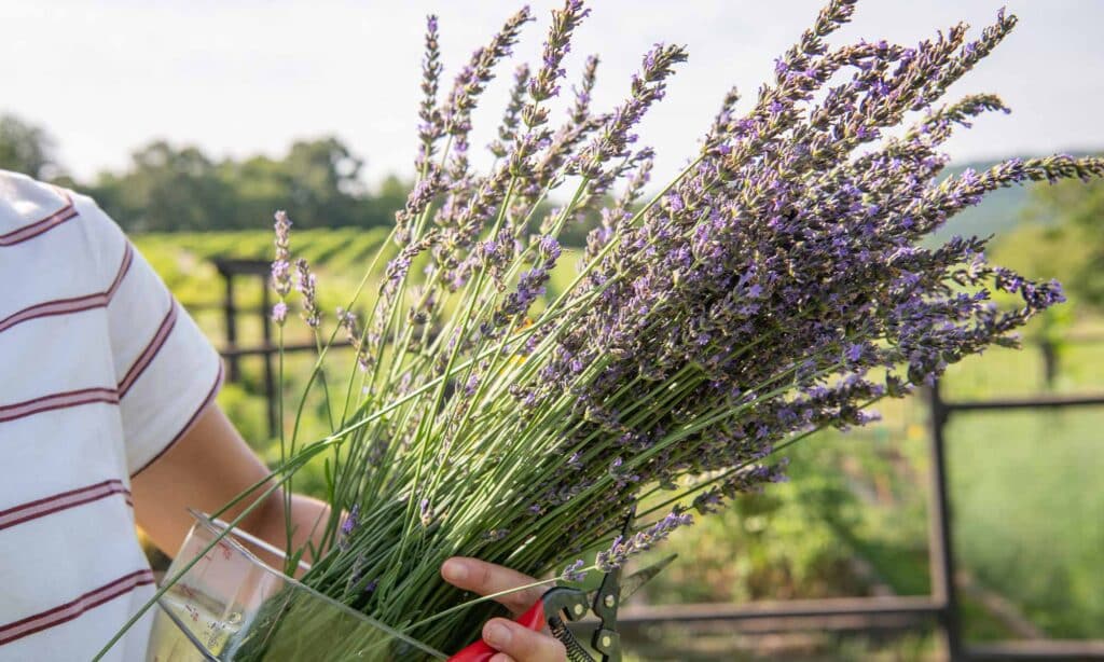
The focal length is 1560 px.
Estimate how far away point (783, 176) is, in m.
0.896
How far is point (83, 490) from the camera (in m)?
1.093
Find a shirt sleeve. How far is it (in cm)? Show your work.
Location: (149, 346)
Edges: (90, 198), (176, 439)
Span in pixels = √((176 - 90)² + (439 - 198)²) = 256 px
True span ≈ 20.0 cm
Distance = focal length · true span / span in pixels = 1560 · 20.0 / 256 = 121.9 cm
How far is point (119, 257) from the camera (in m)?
1.188
